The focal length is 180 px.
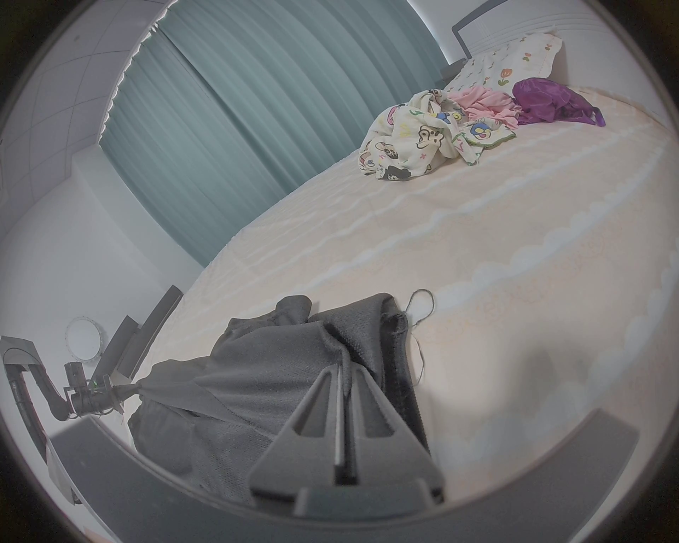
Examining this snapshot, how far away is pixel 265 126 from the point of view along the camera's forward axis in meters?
1.134

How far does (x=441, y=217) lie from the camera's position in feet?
0.487

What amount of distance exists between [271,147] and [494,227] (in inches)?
64.29

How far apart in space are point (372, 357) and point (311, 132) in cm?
155.9

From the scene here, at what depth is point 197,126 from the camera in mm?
1060

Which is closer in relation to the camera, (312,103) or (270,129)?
(312,103)

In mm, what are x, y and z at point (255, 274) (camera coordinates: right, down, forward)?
(-159, 5, 330)

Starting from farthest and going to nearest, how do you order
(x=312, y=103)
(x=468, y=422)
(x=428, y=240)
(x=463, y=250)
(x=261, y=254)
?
1. (x=312, y=103)
2. (x=261, y=254)
3. (x=428, y=240)
4. (x=463, y=250)
5. (x=468, y=422)

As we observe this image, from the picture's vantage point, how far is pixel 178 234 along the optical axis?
1.830 metres

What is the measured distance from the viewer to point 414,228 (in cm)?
16.0

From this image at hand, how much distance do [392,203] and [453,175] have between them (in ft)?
0.285

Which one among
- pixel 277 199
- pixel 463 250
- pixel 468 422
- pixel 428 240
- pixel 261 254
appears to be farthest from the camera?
pixel 277 199

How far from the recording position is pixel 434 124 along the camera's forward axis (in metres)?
0.179

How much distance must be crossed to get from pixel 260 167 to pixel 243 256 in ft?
4.102

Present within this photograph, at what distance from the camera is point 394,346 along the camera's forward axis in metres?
0.089

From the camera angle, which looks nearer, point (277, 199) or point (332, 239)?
point (332, 239)

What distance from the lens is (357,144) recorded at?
1214mm

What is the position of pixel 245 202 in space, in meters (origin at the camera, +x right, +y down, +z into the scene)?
(-0.902, -0.666, 1.583)

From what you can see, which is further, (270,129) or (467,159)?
(270,129)

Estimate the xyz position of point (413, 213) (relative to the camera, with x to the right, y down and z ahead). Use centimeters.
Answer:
(7.7, -6.1, 17.8)

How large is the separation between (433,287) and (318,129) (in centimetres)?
151.5

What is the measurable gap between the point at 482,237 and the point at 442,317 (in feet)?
0.226

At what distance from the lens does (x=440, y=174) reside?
205mm
